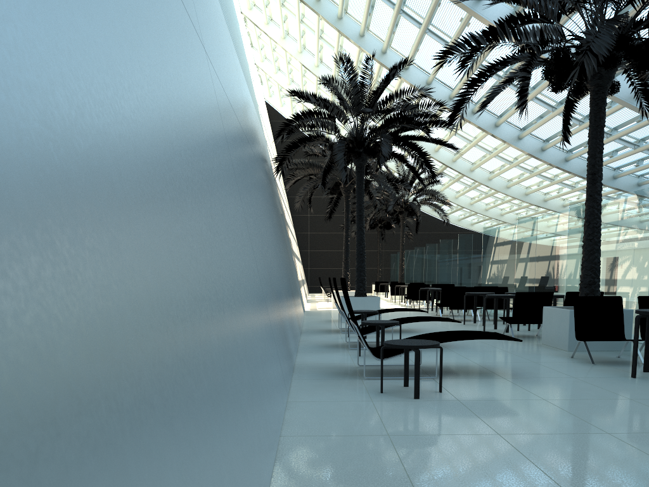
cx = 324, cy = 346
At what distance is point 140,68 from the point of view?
2.24 metres

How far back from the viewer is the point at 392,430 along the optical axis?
420 centimetres

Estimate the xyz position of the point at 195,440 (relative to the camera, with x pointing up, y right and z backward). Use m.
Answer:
(-0.31, -0.42, -1.81)

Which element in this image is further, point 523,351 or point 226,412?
point 523,351

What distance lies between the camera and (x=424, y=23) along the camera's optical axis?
1611 cm

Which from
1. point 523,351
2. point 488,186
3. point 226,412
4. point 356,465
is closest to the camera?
point 226,412

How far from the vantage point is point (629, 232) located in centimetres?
991

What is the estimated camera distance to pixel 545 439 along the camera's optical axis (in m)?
3.98

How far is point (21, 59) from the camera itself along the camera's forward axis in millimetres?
1155

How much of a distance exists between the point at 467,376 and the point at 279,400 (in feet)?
9.27

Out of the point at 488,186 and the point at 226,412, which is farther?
the point at 488,186

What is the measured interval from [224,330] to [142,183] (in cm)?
104

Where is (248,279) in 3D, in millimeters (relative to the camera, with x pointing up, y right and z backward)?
(516, -593, -4292)

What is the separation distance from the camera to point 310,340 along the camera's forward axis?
10.2m

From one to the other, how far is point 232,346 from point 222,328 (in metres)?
0.21

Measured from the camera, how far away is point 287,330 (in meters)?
7.52

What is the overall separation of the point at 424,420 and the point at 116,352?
138 inches

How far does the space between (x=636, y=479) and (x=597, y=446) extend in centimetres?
62

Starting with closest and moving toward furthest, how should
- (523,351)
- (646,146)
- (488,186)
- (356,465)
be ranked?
1. (356,465)
2. (523,351)
3. (646,146)
4. (488,186)

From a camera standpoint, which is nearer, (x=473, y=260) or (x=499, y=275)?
(x=499, y=275)

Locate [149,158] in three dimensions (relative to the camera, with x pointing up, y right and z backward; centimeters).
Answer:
(70, -65, -206)

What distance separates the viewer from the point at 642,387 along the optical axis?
19.1ft

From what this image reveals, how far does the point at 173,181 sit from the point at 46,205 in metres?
1.33
